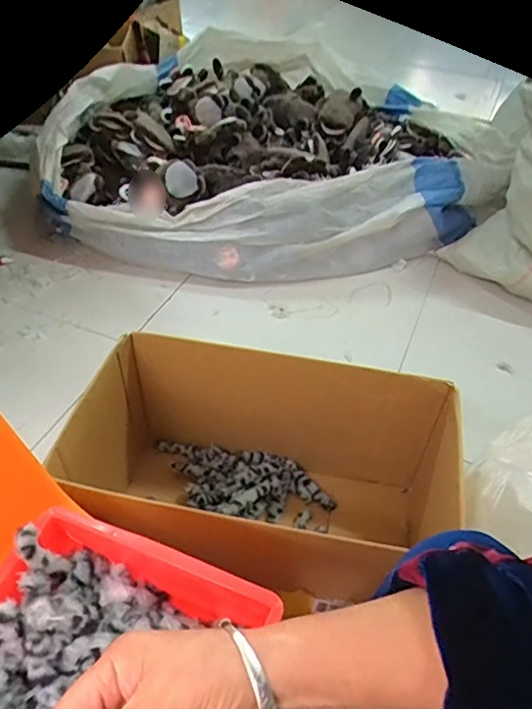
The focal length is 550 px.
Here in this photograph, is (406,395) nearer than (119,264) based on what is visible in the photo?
Yes

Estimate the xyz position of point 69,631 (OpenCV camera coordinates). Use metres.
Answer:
(-0.162, 0.228, 0.449)

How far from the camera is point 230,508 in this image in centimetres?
91.3

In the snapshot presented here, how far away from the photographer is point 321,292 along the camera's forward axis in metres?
1.320

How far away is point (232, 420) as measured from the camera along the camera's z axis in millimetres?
990

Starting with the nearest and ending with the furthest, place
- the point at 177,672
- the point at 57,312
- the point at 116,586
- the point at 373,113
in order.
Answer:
1. the point at 177,672
2. the point at 116,586
3. the point at 57,312
4. the point at 373,113

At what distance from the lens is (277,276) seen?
1344 millimetres

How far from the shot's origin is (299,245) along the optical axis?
129.0 centimetres

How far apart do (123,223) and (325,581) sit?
37.40 inches

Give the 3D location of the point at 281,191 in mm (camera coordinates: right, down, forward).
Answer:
(35, -365, 1247)

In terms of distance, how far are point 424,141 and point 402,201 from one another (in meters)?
0.247

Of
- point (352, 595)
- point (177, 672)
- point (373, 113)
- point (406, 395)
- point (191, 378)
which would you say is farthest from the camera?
point (373, 113)

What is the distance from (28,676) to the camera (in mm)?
437

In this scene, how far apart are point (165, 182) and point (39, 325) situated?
45.9cm

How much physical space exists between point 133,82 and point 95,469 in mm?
1268

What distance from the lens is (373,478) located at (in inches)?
38.09

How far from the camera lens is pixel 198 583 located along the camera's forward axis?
0.475m

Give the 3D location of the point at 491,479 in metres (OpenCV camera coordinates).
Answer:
(0.290, 0.160, 0.705)

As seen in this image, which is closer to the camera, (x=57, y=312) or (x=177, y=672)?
(x=177, y=672)

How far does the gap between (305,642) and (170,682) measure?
0.077 meters

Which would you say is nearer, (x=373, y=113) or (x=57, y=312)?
(x=57, y=312)

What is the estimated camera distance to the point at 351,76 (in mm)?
1632

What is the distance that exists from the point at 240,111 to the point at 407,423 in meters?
1.097
